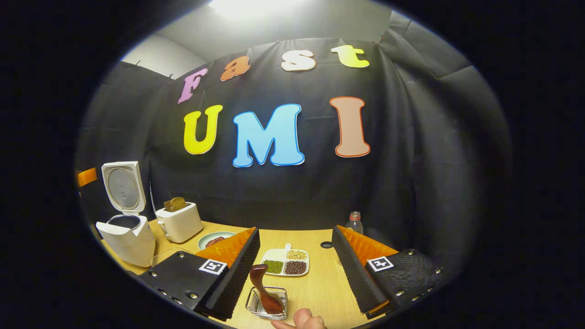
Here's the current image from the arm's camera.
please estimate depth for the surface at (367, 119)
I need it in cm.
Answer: Its depth is about 54.9 cm.
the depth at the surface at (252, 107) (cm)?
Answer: The camera is 63.9 cm from the surface at (252, 107).
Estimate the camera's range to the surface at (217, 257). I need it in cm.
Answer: About 7.9 cm.
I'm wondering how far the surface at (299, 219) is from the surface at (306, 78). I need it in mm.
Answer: About 765 mm.
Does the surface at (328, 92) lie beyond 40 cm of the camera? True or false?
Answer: true
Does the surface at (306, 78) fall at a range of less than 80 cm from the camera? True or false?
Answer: true
